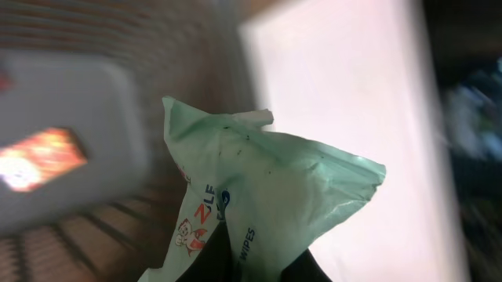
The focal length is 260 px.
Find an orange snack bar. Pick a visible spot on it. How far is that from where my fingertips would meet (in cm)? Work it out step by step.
Where the fingertips would meet: pixel (250, 231), depth ≈ 9.5 cm
Orange snack bar: pixel (45, 156), depth ≈ 34.5 cm
Ahead = object depth − fingertip depth = 34.5 − 9.5 = 25.0 cm
Right of the fingertips ≈ -28.3 cm
Down from the fingertips ≈ -1.3 cm
Total distance = √(ahead² + right² + down²) = √(25.0² + (-28.3)² + (-1.3)²) = 37.8 cm
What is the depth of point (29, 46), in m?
0.33
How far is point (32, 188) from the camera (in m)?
0.33
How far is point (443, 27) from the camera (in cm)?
40.5
